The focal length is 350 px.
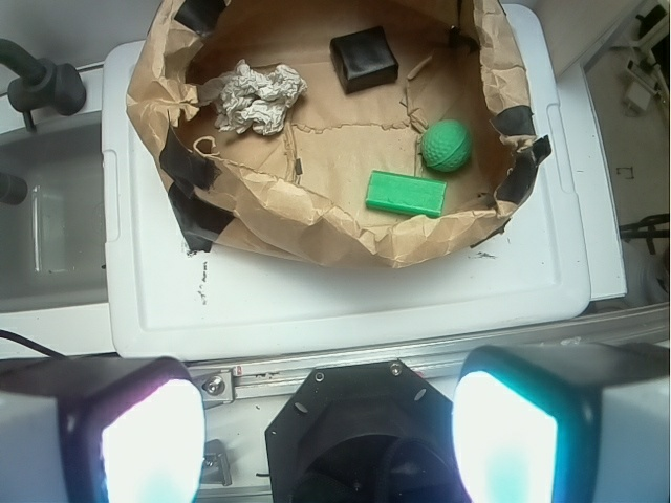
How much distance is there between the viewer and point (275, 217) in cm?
17.9

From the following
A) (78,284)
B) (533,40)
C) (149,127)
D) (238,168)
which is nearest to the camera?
(238,168)

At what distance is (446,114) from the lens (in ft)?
0.981

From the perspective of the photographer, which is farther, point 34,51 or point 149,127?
point 34,51

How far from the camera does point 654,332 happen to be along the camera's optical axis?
0.293 m

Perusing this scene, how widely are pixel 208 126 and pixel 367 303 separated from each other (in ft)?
0.691

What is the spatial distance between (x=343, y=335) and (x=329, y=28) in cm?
26.9

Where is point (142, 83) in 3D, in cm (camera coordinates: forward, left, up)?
(20.8, 11.1, 10.8)

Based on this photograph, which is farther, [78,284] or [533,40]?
[78,284]

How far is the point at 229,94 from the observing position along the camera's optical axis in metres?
0.273

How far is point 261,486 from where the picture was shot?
0.916 ft

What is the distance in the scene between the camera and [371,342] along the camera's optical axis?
0.290 m

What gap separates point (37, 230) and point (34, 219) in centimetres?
1.4

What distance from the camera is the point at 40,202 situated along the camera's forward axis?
0.370 meters

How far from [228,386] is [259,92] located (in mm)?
247

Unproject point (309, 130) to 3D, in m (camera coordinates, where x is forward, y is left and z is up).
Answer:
(0.305, 0.008, 0.112)

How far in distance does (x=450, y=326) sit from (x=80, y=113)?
0.427m

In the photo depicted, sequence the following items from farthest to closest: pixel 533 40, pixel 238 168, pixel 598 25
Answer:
pixel 533 40
pixel 598 25
pixel 238 168

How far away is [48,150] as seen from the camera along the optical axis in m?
0.362

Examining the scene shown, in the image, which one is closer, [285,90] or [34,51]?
[285,90]

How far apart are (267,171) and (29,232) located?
0.965ft

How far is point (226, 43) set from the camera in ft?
0.967

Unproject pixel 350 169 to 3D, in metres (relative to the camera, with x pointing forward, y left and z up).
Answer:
(0.304, -0.028, 0.077)
